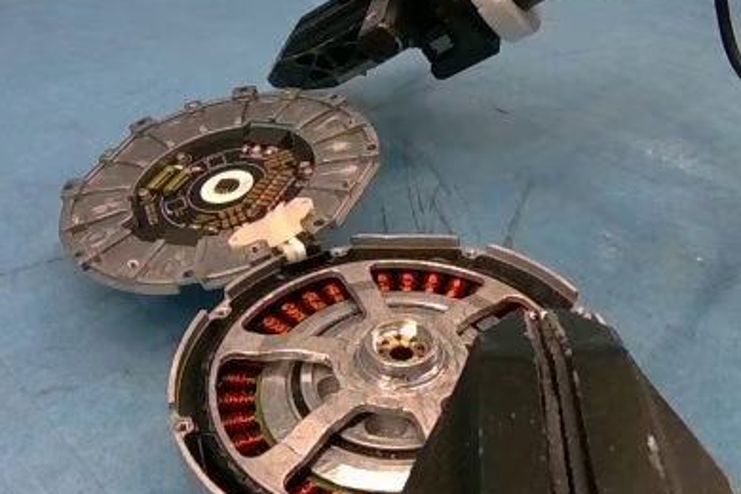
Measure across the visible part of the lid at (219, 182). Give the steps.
Actual size ≈ 8.9 cm
Edges: (75, 259), (355, 110)
Apparent size = √((355 - 75)² + (259 - 110)²) = 317 px
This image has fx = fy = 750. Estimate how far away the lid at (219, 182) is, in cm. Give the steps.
Depth = focal length × actual size / apparent size = 750 × 8.9 / 317 = 21.1 cm
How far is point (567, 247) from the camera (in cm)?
25.6
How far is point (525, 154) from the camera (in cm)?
30.5
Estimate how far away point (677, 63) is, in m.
0.401
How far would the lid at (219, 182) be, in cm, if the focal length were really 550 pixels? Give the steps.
Depth = focal length × actual size / apparent size = 550 × 8.9 / 317 = 15.4 cm
